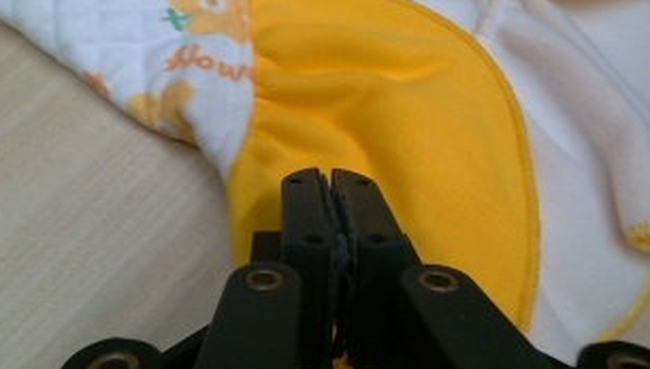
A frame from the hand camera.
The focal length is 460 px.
Q1. Could you estimate how far the orange panel near [388, 109] is from the camera? No need to be exact. Reply in plain English.
A1. Along the camera's viewing axis, the orange panel near [388, 109] is 5 inches out.

